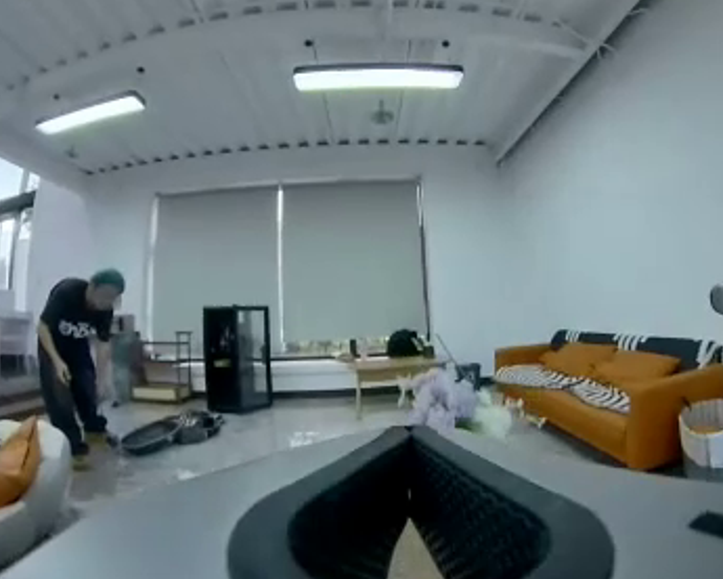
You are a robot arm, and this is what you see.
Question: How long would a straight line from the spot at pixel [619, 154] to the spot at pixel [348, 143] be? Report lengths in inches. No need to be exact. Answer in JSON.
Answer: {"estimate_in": 106}

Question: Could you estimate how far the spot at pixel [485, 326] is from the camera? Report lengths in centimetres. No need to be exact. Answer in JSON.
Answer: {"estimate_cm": 339}

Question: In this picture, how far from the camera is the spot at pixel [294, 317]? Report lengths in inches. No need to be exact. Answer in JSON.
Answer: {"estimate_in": 140}

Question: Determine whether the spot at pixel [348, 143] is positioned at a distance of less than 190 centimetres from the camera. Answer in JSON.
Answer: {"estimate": false}

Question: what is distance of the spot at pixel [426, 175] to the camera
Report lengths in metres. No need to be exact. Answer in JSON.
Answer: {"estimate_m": 3.40}

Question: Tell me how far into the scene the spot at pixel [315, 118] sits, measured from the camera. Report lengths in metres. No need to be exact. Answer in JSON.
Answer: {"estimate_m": 2.82}

